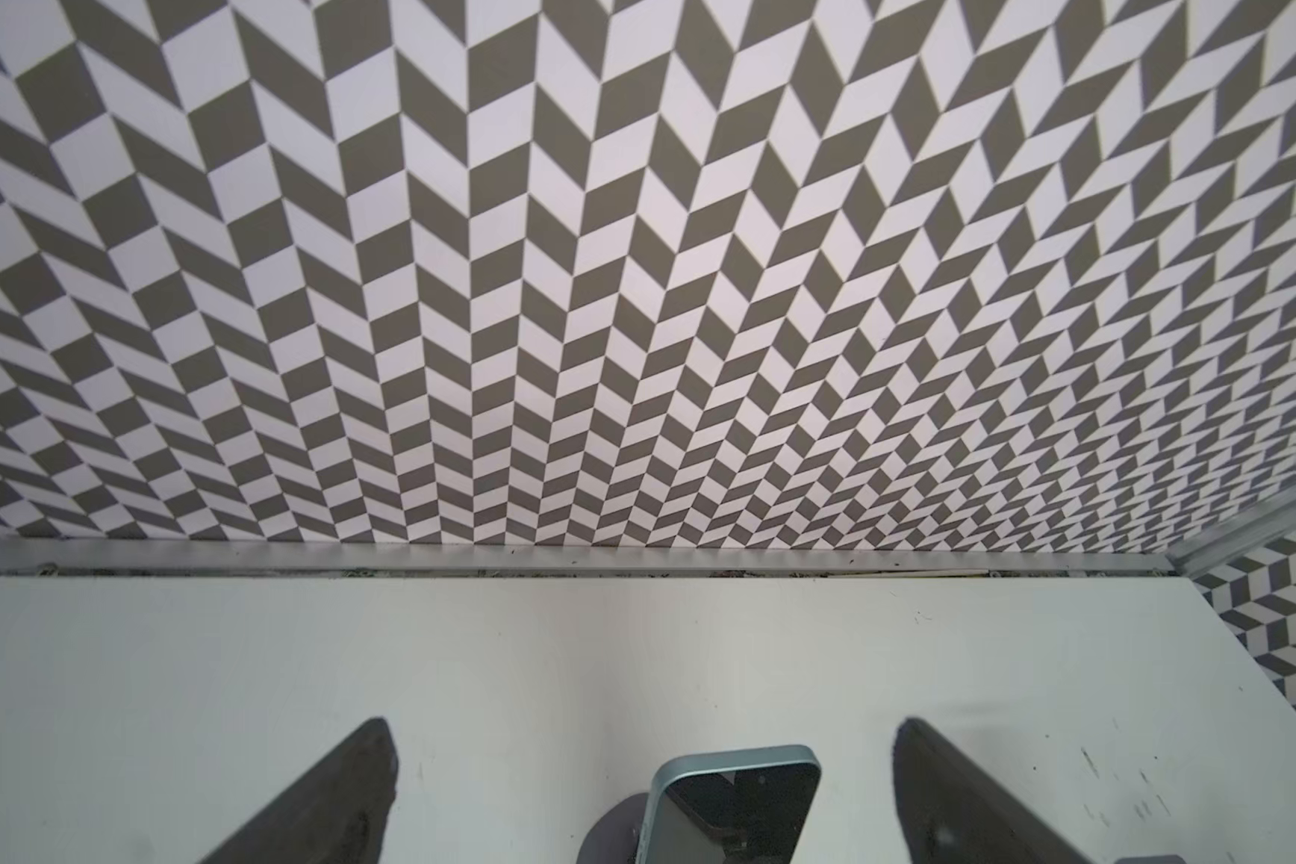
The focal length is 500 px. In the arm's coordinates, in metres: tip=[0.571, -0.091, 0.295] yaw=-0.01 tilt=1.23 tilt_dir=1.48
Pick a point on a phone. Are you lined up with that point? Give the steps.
Phone: pixel (726, 812)
Where the gripper would land if lowered vertically: below the image
Offset right in the image ≈ 0.066 m
Offset up in the image ≈ 0.013 m
Image right, in the arm's axes = (cos(yaw), sin(yaw)) = (cos(-0.01), sin(-0.01)) = (1.000, -0.010)
Image up, in the arm's axes = (-sin(yaw), cos(yaw)) = (0.010, 1.000)
Move = offset right * image right + offset up * image up = 0.066 * (1.000, -0.010) + 0.013 * (0.010, 1.000) = (0.066, 0.012) m
Goal = tip + move = (0.571, -0.091) + (0.066, 0.012) = (0.637, -0.079) m
Length of the move = sqrt(0.066^2 + 0.012^2) = 0.067 m
Lined up (within 0.02 m)? 0.067 >= 0.02, so no
